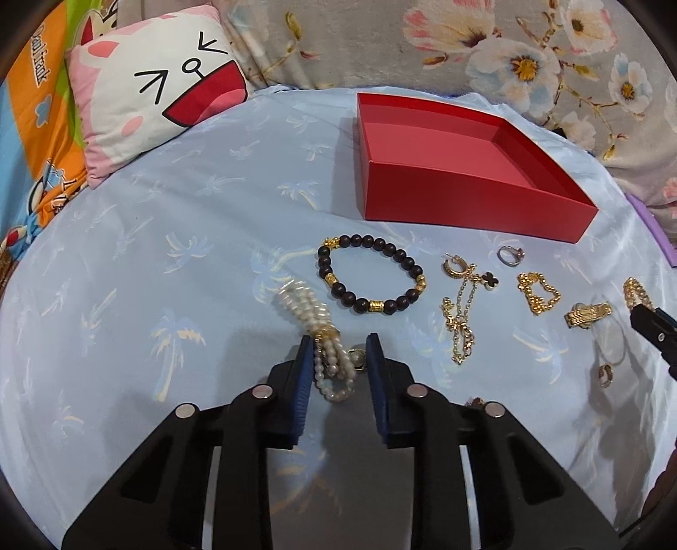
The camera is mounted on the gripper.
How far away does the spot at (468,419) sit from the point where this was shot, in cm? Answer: Around 6.5 centimeters
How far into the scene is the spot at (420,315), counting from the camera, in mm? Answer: Around 142 millimeters
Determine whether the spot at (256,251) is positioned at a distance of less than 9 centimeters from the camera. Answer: No
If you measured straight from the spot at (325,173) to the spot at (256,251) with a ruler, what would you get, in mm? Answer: Around 115 millimeters
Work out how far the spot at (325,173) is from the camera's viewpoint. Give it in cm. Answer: Around 23.9 centimeters
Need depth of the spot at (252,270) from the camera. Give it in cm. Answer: Around 16.0 centimeters
